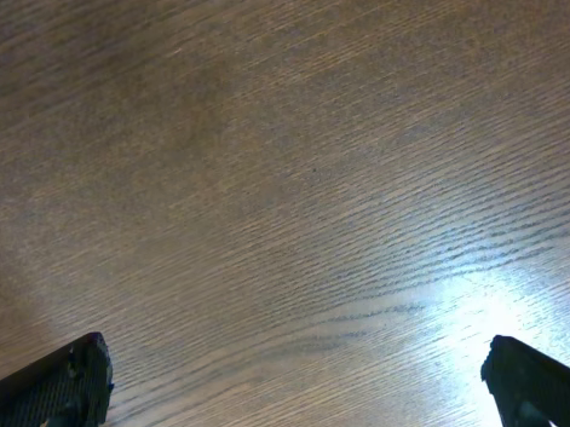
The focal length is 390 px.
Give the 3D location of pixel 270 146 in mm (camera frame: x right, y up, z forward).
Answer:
(-7, 32, 191)

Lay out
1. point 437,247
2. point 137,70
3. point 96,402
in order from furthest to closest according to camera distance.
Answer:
point 437,247 → point 137,70 → point 96,402

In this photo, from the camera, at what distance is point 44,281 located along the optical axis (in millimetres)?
201

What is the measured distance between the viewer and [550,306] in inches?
8.39

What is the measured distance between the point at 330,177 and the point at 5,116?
0.155 m

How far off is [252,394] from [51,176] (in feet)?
0.504

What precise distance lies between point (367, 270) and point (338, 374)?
62 mm

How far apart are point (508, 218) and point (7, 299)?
26.2 centimetres

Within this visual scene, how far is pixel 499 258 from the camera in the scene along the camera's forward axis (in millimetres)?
206

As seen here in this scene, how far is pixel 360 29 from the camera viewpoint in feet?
0.594

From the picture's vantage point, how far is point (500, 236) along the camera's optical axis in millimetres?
204

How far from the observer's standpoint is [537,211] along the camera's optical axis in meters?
0.202

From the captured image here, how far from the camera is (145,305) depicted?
20.5 cm

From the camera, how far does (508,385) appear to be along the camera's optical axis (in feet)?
0.275

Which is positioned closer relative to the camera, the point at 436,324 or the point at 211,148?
the point at 211,148

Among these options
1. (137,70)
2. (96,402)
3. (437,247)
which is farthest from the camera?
(437,247)

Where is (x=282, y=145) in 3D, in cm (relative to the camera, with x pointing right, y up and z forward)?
(-0.1, 3.3, 19.1)

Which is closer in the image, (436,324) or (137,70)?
(137,70)

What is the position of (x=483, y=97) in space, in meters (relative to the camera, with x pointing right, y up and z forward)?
(0.098, 0.057, 0.189)

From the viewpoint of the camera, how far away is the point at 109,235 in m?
0.197

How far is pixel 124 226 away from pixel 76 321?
5.7 cm

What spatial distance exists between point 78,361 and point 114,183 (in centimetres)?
12.4

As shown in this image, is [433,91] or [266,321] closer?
[433,91]
